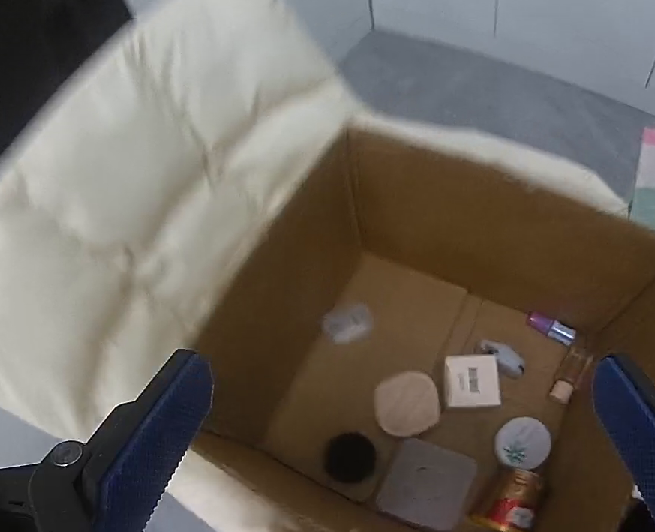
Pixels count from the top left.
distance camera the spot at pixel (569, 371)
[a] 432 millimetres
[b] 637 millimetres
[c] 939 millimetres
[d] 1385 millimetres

[a] 432 millimetres

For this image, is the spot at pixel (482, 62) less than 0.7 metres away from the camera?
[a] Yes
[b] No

[b] No

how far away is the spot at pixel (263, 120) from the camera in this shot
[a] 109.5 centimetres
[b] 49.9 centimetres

[b] 49.9 centimetres

